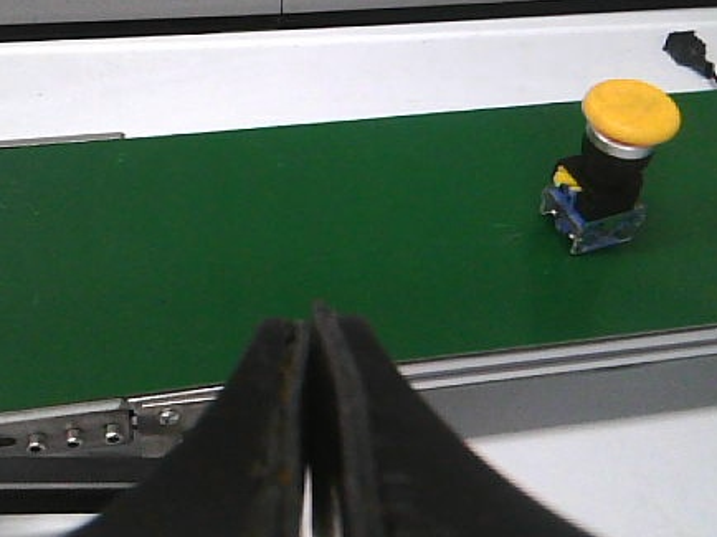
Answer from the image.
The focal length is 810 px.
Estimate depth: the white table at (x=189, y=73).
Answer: 54.7 centimeters.
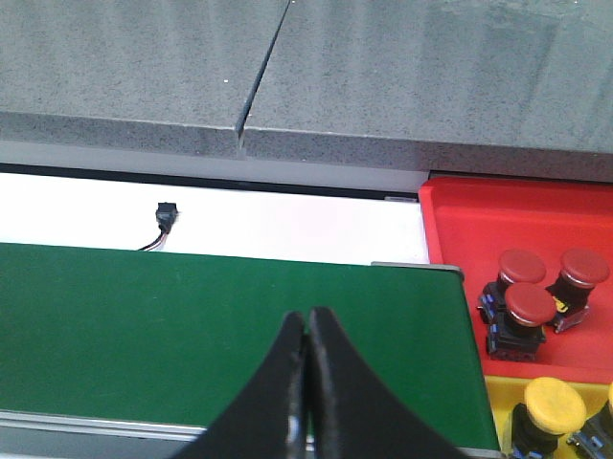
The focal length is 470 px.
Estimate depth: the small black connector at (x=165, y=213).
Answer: 53.4 centimeters.
